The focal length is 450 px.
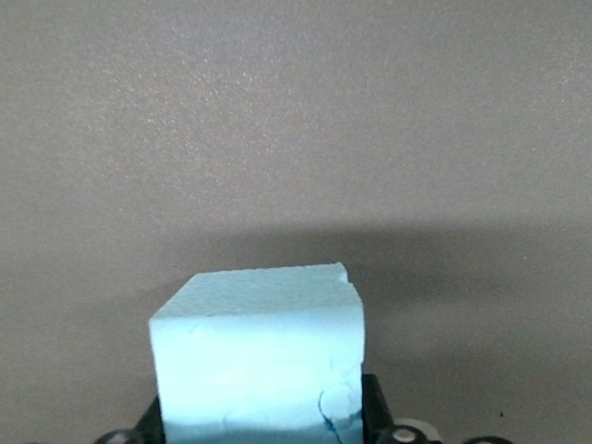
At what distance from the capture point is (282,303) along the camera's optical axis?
0.394 feet

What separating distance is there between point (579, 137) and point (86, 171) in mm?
187

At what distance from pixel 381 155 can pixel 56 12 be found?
13.0cm

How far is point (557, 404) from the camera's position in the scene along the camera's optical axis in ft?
0.573

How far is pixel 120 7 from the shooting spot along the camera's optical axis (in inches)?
6.51

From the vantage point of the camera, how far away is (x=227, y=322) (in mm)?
112

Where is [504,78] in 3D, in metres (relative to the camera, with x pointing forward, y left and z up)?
(0.166, -0.077, 0.053)

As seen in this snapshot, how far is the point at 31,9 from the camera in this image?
166 mm

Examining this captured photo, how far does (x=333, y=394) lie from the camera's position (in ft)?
0.376

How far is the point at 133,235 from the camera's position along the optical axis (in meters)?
0.171

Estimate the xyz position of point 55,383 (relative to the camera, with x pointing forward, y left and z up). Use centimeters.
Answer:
(17.6, 9.7, -6.6)

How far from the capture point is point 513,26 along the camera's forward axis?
164mm

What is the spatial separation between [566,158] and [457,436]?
119 millimetres

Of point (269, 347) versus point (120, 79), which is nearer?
point (269, 347)

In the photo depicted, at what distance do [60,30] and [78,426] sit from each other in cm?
15.4

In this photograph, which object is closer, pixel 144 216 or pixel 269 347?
pixel 269 347

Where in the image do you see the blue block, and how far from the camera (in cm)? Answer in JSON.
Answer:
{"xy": [260, 346], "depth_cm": 11.3}
